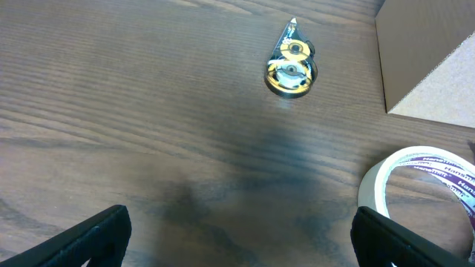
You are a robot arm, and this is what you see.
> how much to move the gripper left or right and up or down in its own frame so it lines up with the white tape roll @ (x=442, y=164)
Move 149 mm to the right and 24 mm down.
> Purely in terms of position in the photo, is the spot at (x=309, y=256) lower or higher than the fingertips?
The spot at (x=309, y=256) is lower in the photo.
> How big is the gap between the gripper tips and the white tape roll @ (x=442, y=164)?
Around 169 mm, I'd say.
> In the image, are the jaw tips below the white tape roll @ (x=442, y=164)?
Yes.
